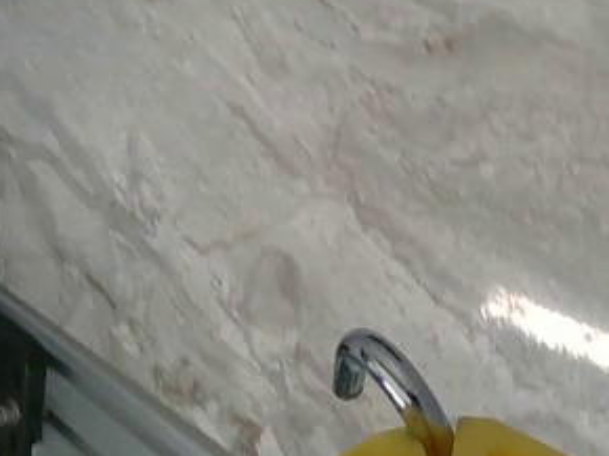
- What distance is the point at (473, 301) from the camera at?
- ~237 millimeters.
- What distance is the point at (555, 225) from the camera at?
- ~213 millimeters.
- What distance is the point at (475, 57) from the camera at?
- ~225 millimeters.
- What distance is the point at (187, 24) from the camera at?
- ~322 millimeters.
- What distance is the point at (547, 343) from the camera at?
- ~220 millimeters.
